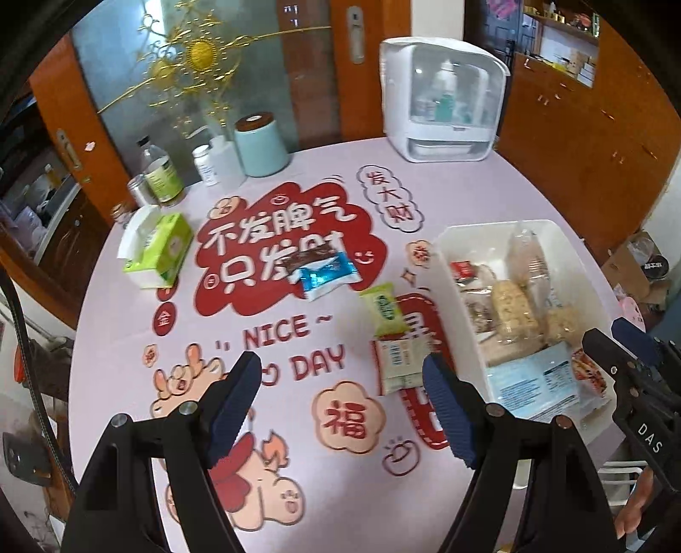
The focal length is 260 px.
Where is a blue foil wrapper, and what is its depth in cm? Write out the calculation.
Location: (339, 271)
Edge pixels: (302, 285), (353, 265)
Span in pixels = √((353 − 302)² + (285 − 265)²) = 55 px
Real span ≈ 7.9 cm
Distance = focal length × real span / span in pixels = 260 × 7.9 / 55 = 37.3 cm
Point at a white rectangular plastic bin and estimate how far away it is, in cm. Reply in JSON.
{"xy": [483, 243], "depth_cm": 33.6}
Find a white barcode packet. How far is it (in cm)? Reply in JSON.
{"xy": [398, 357], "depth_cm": 30.0}
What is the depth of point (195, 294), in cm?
39.1
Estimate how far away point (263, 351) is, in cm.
33.2
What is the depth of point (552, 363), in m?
0.235
